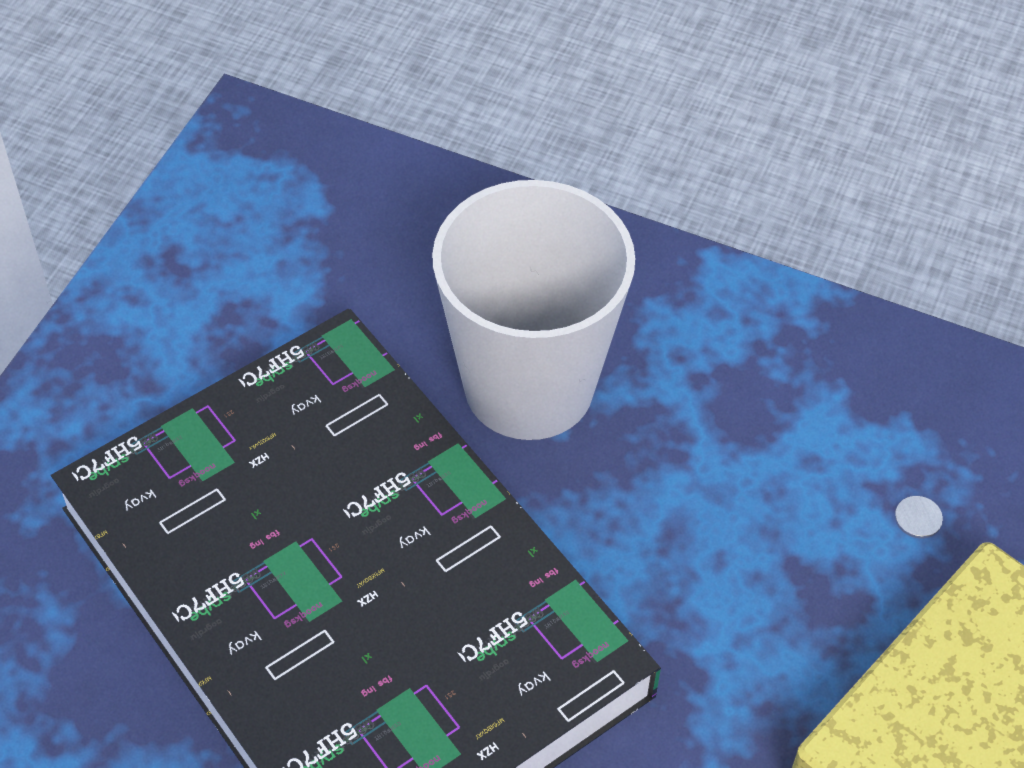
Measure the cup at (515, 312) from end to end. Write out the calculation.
Real size ≈ 9.8 cm
Endpoints: (480, 420), (558, 183)
Size in the image = √((558 - 480)² + (420 - 183)²) = 250 px
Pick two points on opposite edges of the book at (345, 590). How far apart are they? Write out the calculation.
Real size ≈ 13.4 cm
Endpoints: (195, 696), (500, 482)
Size in the image = √((500 - 195)² + (696 - 482)²) = 373 px
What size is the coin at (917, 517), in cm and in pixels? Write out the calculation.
Real size ≈ 1.8 cm
Endpoints: (895, 517), (942, 517)
Size in the image = 942 - 895 = 47 px
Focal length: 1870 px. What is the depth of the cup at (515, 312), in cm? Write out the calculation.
Depth = focal length · real size / size in the image = 1870 · 9.8 / 250 = 73.3 cm
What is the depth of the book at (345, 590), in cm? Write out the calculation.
Depth = focal length · real size / size in the image = 1870 · 13.4 / 373 = 67.2 cm
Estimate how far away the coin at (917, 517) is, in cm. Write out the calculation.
Depth = focal length · real size / size in the image = 1870 · 1.8 / 47 = 71.6 cm
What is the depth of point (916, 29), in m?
1.78
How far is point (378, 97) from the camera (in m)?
1.72
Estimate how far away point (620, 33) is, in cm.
177.0
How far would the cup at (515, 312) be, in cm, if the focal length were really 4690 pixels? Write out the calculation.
Depth = focal length · real size / size in the image = 4690 · 9.8 / 250 = 183.8 cm
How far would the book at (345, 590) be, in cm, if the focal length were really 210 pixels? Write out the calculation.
Depth = focal length · real size / size in the image = 210 · 13.4 / 373 = 7.5 cm
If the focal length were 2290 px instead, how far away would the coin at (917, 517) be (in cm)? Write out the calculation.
Depth = focal length · real size / size in the image = 2290 · 1.8 / 47 = 87.7 cm
